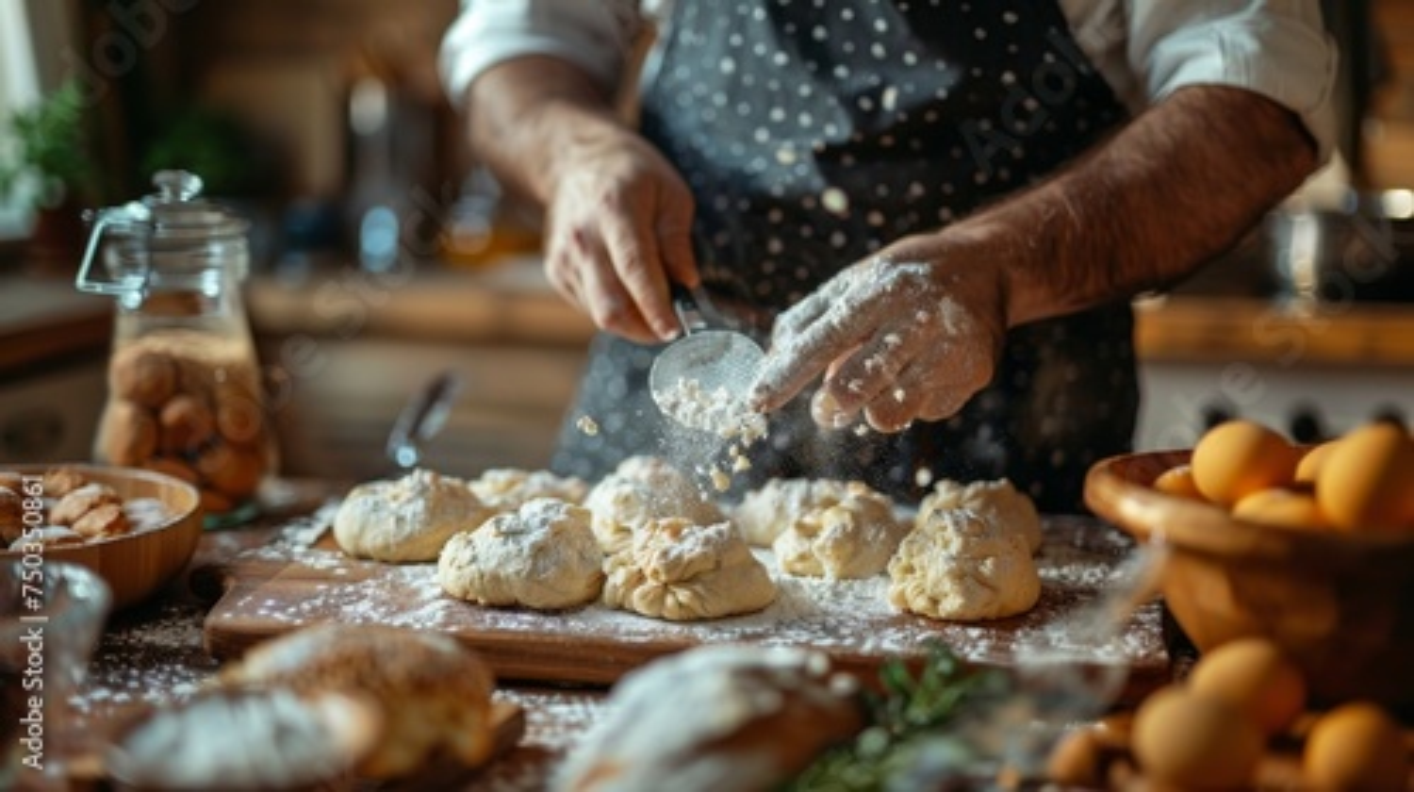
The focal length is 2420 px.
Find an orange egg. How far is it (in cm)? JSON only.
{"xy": [1254, 683], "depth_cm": 100.2}
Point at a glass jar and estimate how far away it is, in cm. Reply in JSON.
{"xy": [182, 346], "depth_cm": 140.5}
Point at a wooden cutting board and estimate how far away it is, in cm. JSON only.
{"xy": [629, 643], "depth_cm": 117.8}
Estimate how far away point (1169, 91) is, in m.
1.41
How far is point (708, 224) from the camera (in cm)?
153.1
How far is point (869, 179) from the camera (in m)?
1.48
